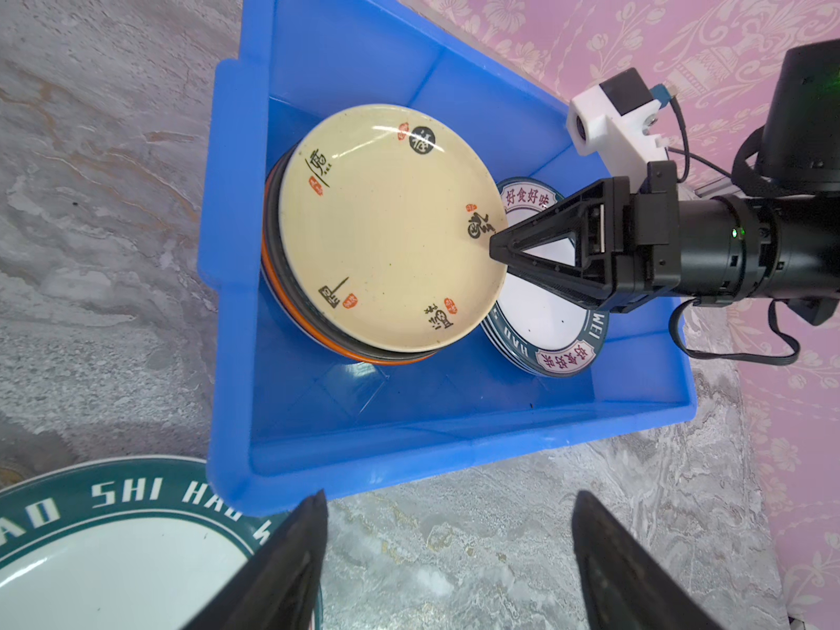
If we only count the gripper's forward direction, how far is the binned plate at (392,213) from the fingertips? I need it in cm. 18.2 cm
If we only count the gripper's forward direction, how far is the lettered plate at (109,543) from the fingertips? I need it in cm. 3.9 cm
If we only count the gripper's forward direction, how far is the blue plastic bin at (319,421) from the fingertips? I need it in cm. 11.0 cm
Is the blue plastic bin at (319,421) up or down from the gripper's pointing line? down
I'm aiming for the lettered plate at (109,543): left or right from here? left
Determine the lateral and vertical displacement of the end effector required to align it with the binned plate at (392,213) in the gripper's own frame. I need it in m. left 0.036 m / up 0.034 m
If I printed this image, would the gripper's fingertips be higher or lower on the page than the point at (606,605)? higher
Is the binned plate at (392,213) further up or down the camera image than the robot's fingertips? up
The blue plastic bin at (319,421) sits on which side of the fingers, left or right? left
